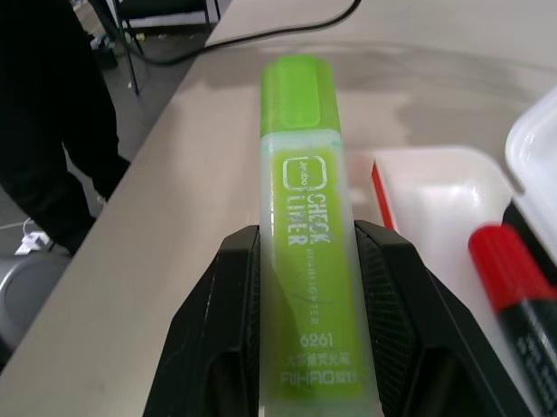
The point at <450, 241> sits 145 millimetres from the camera.
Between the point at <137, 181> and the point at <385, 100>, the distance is 155 millimetres.
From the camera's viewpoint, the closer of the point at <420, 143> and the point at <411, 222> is the point at <411, 222>.
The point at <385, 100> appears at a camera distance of 222 millimetres.
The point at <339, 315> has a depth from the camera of 77 millimetres.
